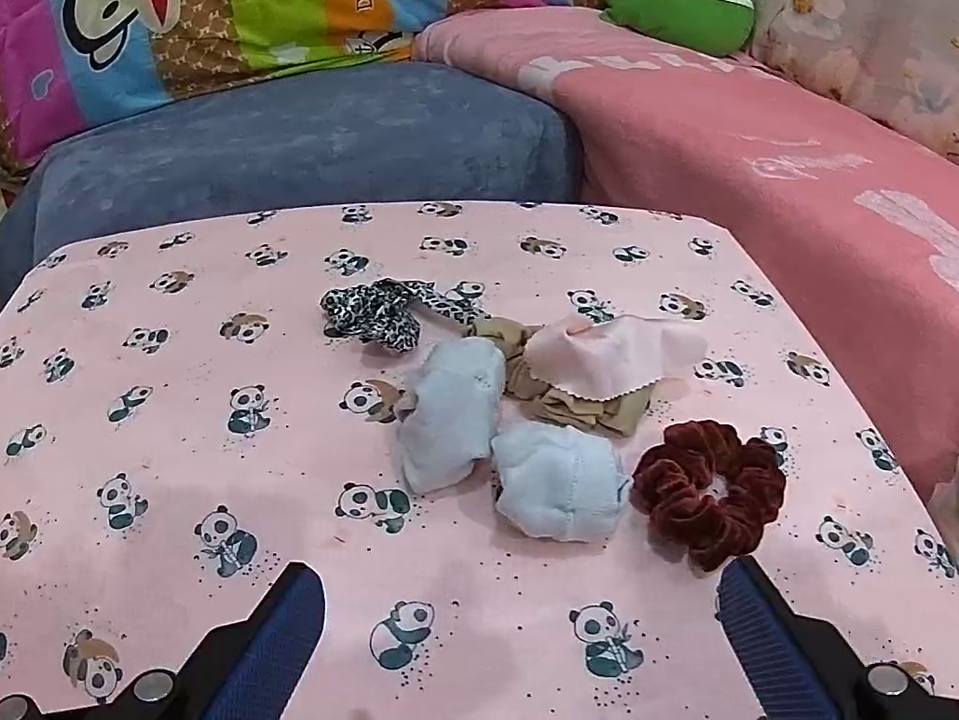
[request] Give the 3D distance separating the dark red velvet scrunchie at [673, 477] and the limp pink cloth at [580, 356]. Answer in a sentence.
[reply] As the crow flies, the dark red velvet scrunchie at [673, 477] to the limp pink cloth at [580, 356] is 72 mm.
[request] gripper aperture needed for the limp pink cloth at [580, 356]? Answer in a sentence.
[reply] The physical width of the limp pink cloth at [580, 356] comes out to 42 mm.
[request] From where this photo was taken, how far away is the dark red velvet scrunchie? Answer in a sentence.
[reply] The dark red velvet scrunchie appears at a camera distance of 262 mm.
